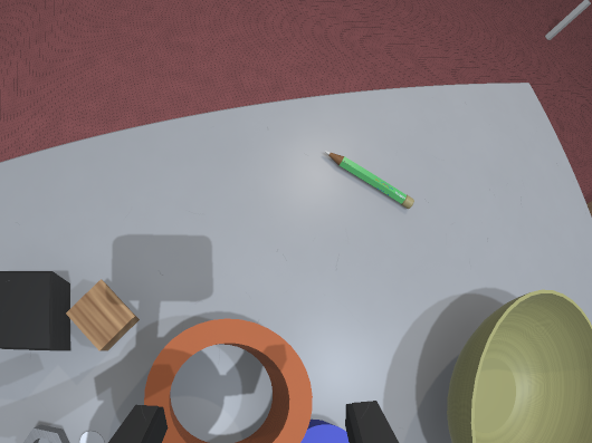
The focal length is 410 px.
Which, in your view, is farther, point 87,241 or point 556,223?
point 556,223

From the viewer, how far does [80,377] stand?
9.85 inches

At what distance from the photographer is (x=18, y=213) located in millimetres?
271

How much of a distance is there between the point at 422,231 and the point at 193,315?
21.7 cm

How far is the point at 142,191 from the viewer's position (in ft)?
1.005

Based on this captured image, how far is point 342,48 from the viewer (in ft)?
5.263

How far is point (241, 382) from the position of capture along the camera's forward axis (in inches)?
11.15

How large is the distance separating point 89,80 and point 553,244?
1.414 meters

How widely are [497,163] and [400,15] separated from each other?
169.6cm

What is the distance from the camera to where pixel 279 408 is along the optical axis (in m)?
0.260

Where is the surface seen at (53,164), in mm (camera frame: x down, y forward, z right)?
(-48, 291, -197)

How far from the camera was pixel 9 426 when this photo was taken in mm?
220

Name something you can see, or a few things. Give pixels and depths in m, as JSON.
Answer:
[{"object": "pencil", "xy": [372, 180], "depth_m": 0.358}, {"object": "cube", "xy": [102, 316], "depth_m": 0.239}, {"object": "coin", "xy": [92, 442], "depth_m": 0.236}, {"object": "block", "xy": [26, 310], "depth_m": 0.210}]

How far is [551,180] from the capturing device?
0.455 m

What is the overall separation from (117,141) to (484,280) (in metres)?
0.362

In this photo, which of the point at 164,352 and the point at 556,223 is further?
the point at 556,223

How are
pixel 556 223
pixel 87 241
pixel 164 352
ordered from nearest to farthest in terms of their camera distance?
1. pixel 164 352
2. pixel 87 241
3. pixel 556 223

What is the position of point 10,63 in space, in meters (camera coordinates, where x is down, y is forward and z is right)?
(-0.602, 1.179, -1.047)
